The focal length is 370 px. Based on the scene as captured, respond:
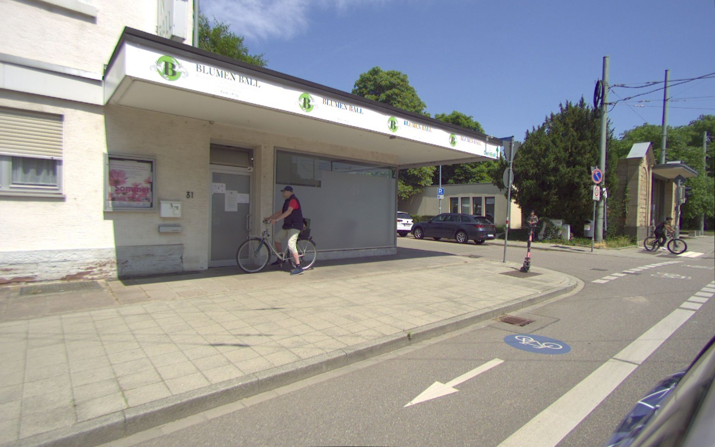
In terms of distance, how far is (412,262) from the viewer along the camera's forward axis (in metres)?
10.2

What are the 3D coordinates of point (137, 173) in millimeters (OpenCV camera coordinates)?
(-4049, -827, 6971)

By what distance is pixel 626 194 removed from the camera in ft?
63.6

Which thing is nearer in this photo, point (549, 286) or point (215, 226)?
point (549, 286)

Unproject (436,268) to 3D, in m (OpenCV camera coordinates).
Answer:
(2.11, 1.19, 9.35)

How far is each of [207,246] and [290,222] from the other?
1.91 m

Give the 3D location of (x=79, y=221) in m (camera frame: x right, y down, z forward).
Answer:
(-4.72, 0.03, 6.39)

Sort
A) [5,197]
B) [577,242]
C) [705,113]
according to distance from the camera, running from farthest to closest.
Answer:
[705,113]
[577,242]
[5,197]

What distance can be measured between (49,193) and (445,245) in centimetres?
1379

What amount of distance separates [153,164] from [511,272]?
8.37m

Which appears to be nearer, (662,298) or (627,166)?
(662,298)

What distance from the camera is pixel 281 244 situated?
8156 mm

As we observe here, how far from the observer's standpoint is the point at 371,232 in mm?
10901

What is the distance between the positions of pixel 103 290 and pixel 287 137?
4.97 metres

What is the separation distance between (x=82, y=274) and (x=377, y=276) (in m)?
5.40

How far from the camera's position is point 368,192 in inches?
426

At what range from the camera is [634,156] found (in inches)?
748

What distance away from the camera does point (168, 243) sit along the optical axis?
735 centimetres

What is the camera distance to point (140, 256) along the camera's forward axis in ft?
22.9

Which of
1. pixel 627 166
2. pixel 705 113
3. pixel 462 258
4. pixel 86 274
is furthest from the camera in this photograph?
pixel 705 113

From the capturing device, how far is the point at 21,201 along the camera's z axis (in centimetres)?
592

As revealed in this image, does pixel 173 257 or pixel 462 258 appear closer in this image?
pixel 173 257

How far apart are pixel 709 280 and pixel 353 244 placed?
8.67 meters
